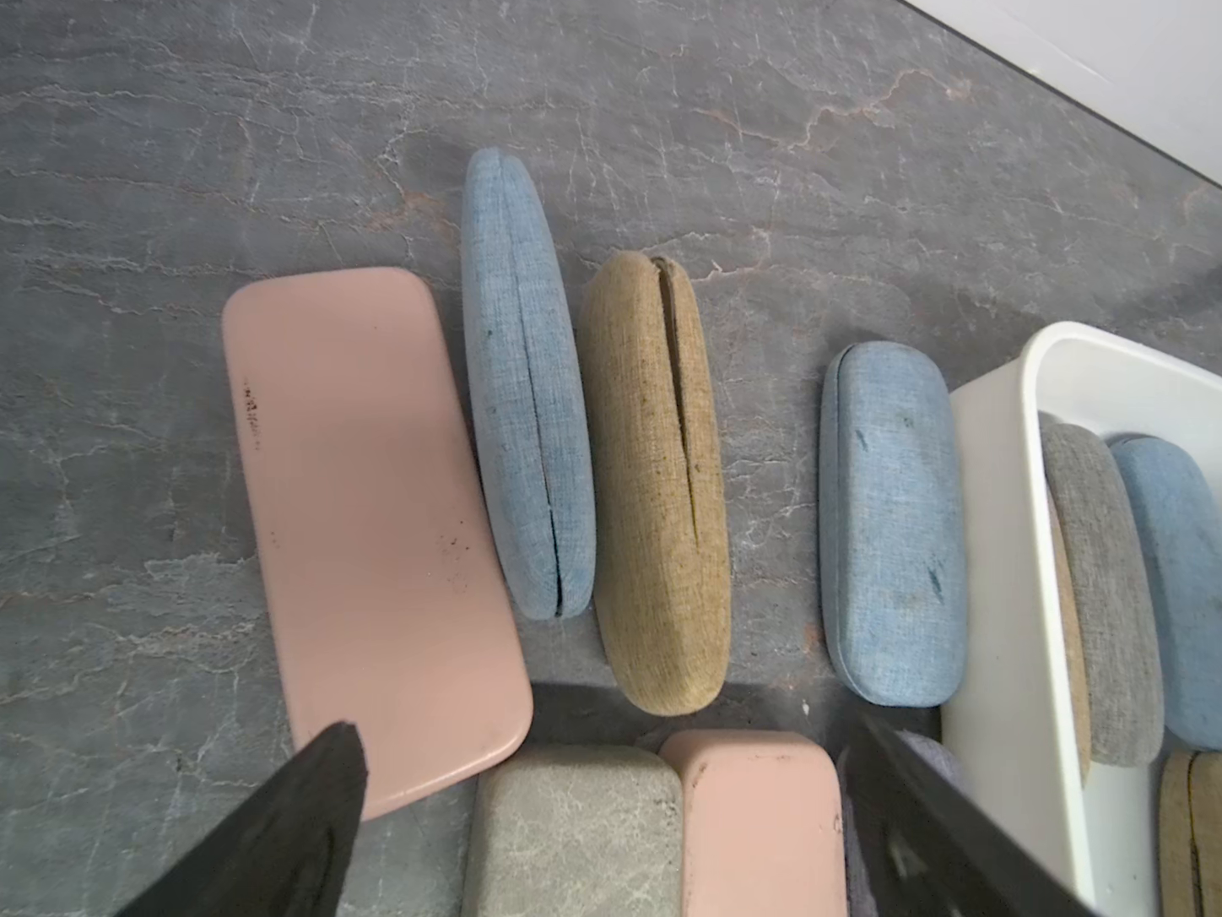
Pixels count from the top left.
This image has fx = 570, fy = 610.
The blue case at (893,572): how wide, in cm? Tell me briefly. -> Edge to edge, the blue case at (893,572) spans 6.4 cm.
Guess how far the blue case at (893,572) is from the lens. I need it in cm. Tell me briefly. -> The blue case at (893,572) sits 25.1 cm from the camera.
